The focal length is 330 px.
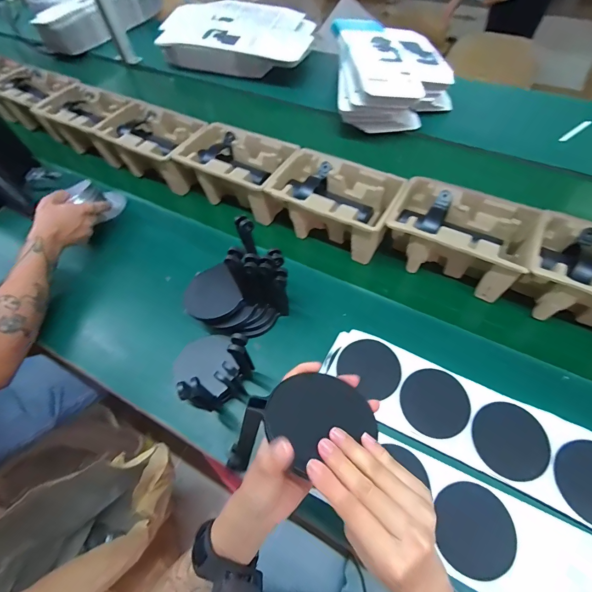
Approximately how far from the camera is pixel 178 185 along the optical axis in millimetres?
752

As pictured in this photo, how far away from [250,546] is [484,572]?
27.8cm

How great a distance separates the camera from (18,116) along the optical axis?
933 millimetres

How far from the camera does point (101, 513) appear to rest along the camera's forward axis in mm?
988

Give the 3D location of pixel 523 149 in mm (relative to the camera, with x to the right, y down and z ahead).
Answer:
(605, -388, 845)

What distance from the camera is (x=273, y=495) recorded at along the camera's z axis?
0.271 m

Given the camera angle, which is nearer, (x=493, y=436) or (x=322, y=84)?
(x=493, y=436)

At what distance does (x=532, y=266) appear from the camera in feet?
1.509

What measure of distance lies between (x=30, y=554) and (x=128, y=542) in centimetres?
31.5

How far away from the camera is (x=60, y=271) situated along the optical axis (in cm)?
65.0

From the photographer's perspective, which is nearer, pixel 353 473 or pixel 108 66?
pixel 353 473

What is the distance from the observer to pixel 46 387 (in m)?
0.732

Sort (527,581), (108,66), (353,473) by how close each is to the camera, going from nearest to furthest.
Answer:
(353,473) < (527,581) < (108,66)

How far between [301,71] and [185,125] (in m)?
0.602

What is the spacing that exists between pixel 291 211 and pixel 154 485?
2.206 feet

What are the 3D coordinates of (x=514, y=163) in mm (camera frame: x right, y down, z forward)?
(599, -361, 872)

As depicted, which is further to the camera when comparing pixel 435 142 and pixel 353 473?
pixel 435 142

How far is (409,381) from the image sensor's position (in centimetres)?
46.5

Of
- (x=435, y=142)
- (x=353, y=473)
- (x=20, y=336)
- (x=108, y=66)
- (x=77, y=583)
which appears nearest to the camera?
(x=353, y=473)

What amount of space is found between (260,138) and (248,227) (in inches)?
12.12

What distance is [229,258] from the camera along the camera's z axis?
43.7cm

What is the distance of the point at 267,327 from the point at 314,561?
0.396 metres

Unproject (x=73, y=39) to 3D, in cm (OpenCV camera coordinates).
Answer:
(-80.8, -93.7, 125.5)
